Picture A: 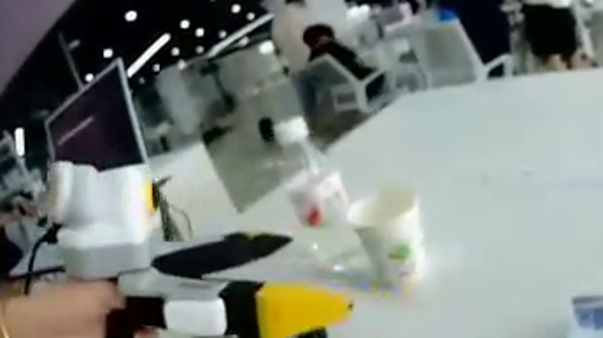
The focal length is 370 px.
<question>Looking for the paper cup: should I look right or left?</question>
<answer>right</answer>
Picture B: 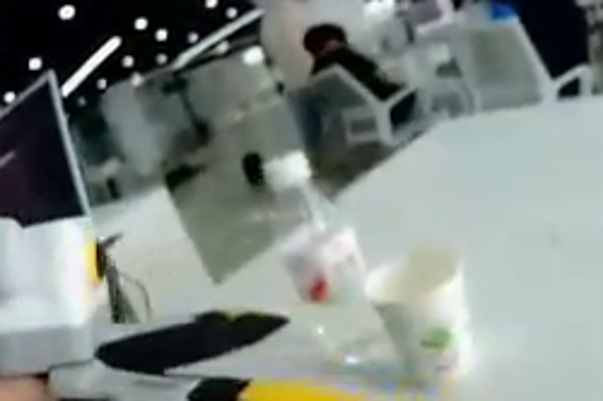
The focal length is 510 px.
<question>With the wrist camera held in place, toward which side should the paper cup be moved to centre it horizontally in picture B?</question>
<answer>left</answer>
